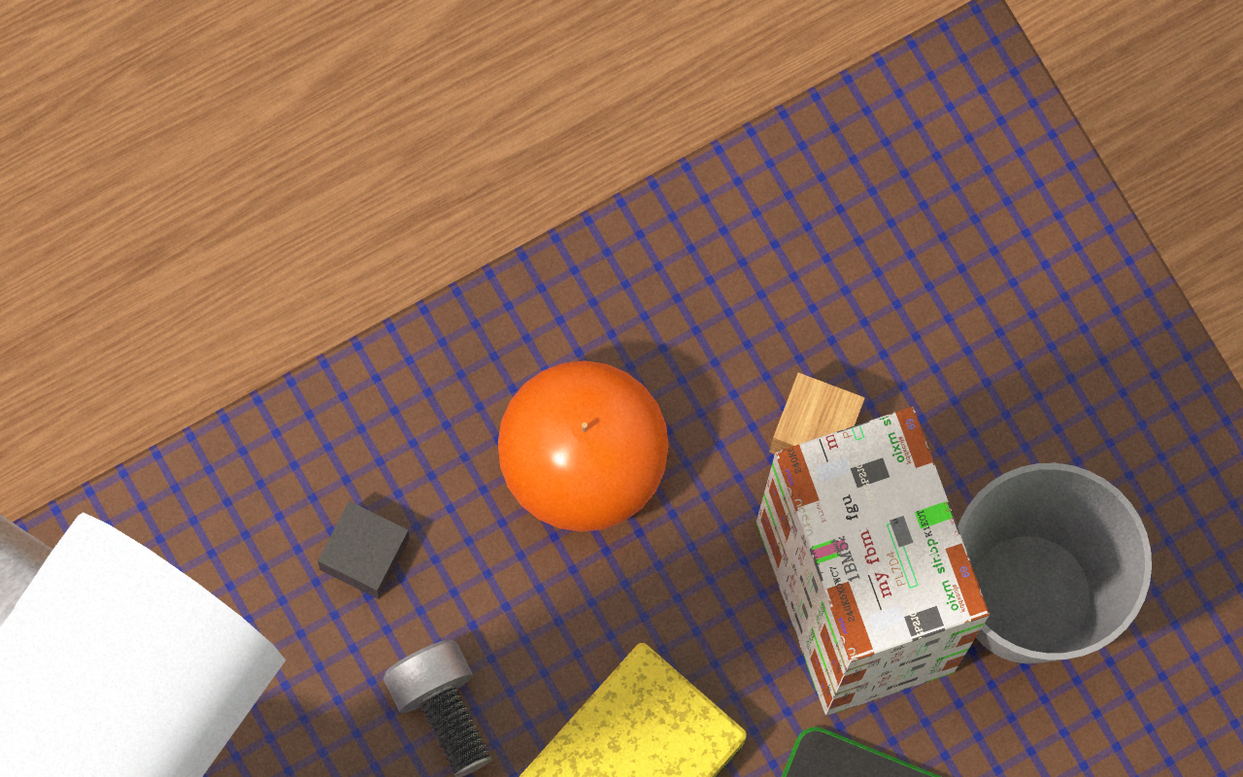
<question>What's the depth of the cup seen at (1055, 561) in this frame in m? A rough figure will do. Tell me briefly.</question>
<answer>2.1 m or so.</answer>
<question>Distance of the block seen at (363, 550) from the lens in m? A rough figure will do. Tell me briefly.</question>
<answer>Estimated at 2.1 m.</answer>
<question>Tell me how far into the scene the cube seen at (815, 413) sits, measured from the camera. Answer in m. A rough figure will do. Tell me briefly.</question>
<answer>About 2.1 m from the camera.</answer>
<question>what is distance of the bolt seen at (440, 701) to the camera
Answer in m. A rough figure will do. Tell me briefly.</question>
<answer>2.0 m, roughly.</answer>
<question>Tell me the distance from the viewpoint to the surface at (737, 724). Answer in m. A rough figure will do. Tell me briefly.</question>
<answer>It's roughly 2.0 m from the lens.</answer>
